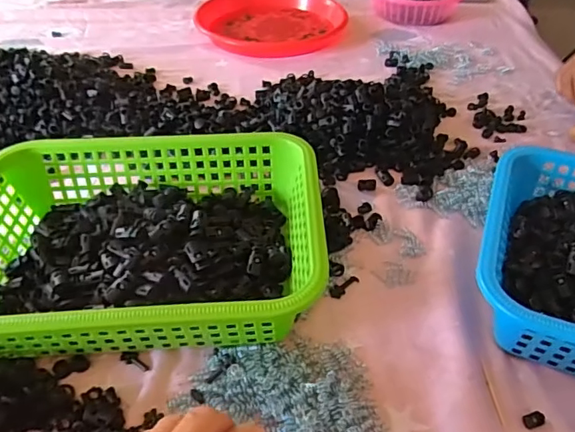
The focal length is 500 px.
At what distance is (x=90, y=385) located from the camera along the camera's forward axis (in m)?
0.384

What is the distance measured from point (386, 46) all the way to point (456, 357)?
580mm

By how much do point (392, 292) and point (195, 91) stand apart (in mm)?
417

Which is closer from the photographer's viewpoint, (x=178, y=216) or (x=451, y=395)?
(x=451, y=395)

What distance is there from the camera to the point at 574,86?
61.4 cm

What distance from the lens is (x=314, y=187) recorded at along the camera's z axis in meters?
0.430

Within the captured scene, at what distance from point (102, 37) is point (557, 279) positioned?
77.9cm

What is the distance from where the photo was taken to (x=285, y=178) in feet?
1.630

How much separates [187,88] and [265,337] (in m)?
0.437

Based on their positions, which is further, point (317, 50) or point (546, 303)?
point (317, 50)

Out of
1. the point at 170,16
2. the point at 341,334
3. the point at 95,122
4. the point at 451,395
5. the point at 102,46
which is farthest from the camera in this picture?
the point at 170,16

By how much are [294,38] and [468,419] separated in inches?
26.01

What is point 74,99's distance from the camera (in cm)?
62.5

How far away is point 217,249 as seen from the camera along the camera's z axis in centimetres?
43.2

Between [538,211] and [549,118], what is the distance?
282 millimetres

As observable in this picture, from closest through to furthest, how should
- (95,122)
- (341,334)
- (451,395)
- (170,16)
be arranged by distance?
1. (451,395)
2. (341,334)
3. (95,122)
4. (170,16)

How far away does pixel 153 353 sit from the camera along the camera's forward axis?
403mm

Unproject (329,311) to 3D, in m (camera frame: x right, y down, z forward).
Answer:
(0.036, 0.083, 0.434)

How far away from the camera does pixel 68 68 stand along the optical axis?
0.674 m

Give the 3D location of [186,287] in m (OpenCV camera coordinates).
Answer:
(-0.079, 0.056, 0.401)

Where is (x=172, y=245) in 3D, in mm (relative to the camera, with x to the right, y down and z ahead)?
(-97, 25, 433)

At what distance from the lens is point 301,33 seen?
849mm

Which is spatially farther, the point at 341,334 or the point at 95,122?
the point at 95,122
